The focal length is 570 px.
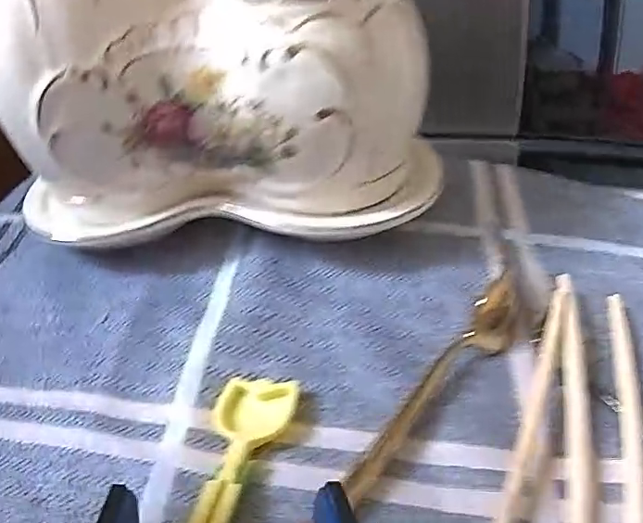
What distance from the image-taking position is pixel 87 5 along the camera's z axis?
164mm

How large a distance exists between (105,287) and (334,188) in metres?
0.10

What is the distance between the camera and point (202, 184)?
223 mm

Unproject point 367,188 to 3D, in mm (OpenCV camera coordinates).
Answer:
(18, -28, 215)

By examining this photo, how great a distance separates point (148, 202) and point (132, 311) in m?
0.04

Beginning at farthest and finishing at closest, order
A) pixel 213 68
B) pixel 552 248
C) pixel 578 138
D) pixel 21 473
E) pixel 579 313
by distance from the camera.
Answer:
pixel 578 138, pixel 552 248, pixel 579 313, pixel 213 68, pixel 21 473

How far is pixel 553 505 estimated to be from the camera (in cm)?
14.3

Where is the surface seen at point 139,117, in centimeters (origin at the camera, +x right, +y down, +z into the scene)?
(-6.2, -5.3, 19.0)

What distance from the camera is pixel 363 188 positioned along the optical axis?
0.21 metres

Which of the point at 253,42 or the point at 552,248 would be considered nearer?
the point at 253,42

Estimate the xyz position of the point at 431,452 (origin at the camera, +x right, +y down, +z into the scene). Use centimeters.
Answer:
(3.3, 5.4, 15.9)

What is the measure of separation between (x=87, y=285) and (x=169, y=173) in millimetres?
59

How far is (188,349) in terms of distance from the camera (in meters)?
0.19

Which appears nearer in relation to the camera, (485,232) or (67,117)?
(67,117)

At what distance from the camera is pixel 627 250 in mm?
233

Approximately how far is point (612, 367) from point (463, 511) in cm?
8.1

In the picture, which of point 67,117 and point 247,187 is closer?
point 67,117

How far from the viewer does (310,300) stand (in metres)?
0.21

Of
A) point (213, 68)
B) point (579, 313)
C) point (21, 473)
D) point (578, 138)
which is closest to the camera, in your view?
point (21, 473)

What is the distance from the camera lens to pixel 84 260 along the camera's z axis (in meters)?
0.24

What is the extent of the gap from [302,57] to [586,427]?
14.2cm

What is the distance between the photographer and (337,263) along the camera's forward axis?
0.23 meters

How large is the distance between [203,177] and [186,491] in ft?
0.40
